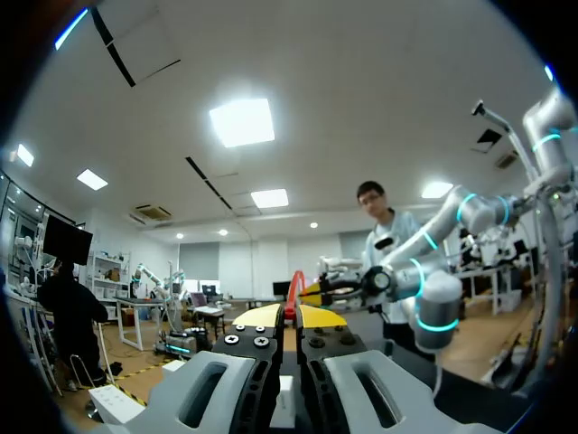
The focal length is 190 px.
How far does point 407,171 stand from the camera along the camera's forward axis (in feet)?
9.224

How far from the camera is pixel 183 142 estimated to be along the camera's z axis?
184.4cm

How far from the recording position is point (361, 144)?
2.214 m

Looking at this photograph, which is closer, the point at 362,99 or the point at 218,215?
the point at 362,99

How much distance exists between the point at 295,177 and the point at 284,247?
2.804 metres

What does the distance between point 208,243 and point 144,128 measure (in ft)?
15.221

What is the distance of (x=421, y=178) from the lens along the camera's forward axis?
9.948 feet

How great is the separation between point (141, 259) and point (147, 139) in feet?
12.727

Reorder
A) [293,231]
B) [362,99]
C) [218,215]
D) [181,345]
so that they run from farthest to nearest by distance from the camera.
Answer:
[293,231], [218,215], [181,345], [362,99]

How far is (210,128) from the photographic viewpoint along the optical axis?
175.1 cm

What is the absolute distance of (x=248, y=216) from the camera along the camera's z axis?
159.15 inches

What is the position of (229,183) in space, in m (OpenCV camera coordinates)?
(-0.988, -0.619, 2.842)

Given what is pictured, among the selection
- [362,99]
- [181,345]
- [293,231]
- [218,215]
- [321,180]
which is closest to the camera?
[362,99]

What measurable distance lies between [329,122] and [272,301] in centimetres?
390.3

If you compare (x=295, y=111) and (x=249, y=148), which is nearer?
(x=295, y=111)

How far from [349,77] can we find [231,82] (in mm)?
1042

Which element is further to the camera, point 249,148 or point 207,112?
point 249,148

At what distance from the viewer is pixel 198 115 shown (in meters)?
1.537

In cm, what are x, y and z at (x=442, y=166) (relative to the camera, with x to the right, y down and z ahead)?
(273.8, -104.4, 261.8)

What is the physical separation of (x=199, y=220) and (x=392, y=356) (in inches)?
173.47

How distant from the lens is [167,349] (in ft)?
5.839

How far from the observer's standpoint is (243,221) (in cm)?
413.1

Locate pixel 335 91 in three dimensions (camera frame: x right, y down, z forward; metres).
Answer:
(0.402, -1.247, 1.469)
